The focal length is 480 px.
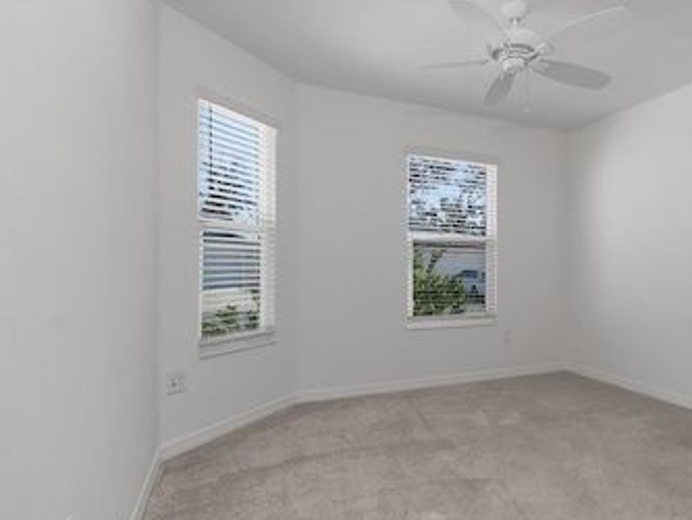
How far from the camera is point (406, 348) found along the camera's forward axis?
4301 millimetres

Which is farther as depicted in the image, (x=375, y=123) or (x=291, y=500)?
(x=375, y=123)

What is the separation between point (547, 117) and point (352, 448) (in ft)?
11.2

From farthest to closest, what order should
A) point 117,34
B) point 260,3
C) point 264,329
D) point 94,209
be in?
point 264,329 → point 260,3 → point 117,34 → point 94,209

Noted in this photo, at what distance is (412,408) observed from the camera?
368cm

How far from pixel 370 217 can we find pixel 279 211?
786 mm

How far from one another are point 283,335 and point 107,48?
2.45 meters

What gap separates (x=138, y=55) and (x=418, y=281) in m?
2.77

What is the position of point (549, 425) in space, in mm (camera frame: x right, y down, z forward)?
(1424, 1155, 3083)

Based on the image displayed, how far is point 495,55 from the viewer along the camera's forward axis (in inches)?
104

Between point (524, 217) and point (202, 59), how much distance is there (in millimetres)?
3056

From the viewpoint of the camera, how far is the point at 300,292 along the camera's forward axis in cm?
407

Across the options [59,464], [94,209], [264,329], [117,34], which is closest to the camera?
[59,464]

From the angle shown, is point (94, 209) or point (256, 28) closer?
point (94, 209)

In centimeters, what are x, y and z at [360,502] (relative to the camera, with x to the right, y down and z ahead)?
(10, 112, 225)

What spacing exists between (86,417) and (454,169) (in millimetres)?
3679

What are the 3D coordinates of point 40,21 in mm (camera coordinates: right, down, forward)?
(-627, -515, 1277)

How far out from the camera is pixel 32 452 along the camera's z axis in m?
1.18

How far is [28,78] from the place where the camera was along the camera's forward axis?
1.21 m

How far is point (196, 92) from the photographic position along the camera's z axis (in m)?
3.27

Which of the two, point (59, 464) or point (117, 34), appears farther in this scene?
point (117, 34)

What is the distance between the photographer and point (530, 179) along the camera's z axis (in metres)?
4.65

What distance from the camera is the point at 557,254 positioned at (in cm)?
473
